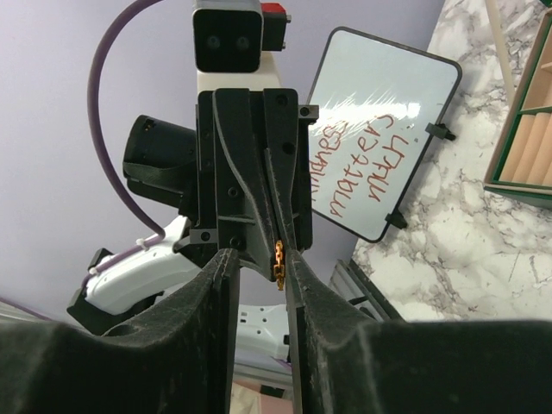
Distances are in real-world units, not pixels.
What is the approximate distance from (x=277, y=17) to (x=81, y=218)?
668 mm

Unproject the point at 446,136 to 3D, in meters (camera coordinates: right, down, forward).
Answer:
(0.240, -0.099, 0.526)

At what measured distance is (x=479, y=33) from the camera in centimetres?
54.2

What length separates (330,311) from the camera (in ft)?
0.27

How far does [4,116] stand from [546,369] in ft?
2.88

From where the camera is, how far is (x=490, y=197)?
42.6 cm

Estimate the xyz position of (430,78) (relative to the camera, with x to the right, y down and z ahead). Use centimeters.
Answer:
(22.0, -18.2, 53.2)

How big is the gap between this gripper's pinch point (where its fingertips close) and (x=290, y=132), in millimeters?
93

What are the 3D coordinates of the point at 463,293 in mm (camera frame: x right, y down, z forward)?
(213, 99, 424)

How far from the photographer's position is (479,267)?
411 millimetres

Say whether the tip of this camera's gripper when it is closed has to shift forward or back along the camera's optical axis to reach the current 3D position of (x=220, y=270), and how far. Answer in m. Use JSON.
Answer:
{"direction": "back", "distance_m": 0.034}

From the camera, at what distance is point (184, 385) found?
0.06 m

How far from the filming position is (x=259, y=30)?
23.0 centimetres

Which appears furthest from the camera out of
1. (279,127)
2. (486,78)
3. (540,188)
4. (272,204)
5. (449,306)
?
(486,78)

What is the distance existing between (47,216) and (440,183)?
726 millimetres

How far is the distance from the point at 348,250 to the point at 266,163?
65.9 centimetres

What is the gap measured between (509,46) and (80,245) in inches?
31.62

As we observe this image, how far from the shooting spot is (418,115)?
0.55 meters

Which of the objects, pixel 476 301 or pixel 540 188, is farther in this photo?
pixel 476 301

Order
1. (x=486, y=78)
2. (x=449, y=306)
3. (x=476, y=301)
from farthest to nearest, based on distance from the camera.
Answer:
(x=486, y=78) > (x=449, y=306) > (x=476, y=301)

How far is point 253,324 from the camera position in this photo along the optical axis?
51.1 centimetres

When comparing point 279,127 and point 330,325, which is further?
point 279,127

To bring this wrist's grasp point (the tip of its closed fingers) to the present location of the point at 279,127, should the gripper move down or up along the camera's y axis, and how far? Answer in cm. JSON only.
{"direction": "up", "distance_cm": 6.6}

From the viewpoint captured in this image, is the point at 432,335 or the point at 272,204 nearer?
the point at 432,335

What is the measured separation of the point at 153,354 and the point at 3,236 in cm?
87.8

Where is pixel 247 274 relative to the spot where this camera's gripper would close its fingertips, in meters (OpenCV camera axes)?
(-0.058, 0.129, 0.673)

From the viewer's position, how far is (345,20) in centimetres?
73.6
